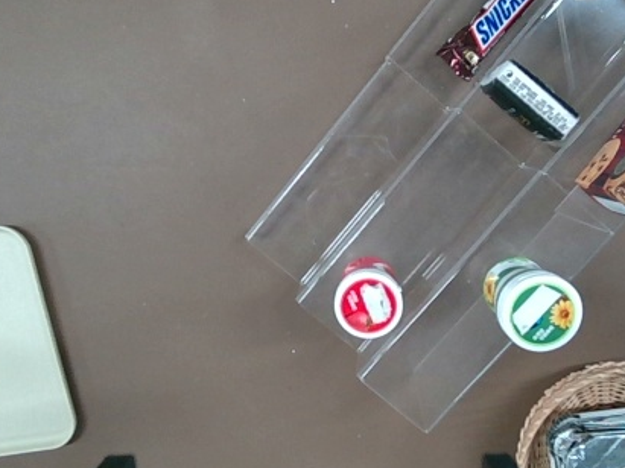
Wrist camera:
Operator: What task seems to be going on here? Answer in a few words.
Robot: Arranging snacks on a clear display stand
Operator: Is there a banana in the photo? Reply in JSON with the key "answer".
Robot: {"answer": "no"}
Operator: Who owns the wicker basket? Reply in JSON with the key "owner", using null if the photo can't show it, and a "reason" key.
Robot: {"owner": null, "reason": "The photo can't show who owns the basket."}
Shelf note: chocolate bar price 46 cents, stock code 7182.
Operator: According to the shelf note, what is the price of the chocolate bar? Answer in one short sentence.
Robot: The chocolate bar costs 46 cents.
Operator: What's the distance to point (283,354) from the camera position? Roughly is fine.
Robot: 65 centimeters.
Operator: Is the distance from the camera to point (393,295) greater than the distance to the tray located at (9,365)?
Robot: No.
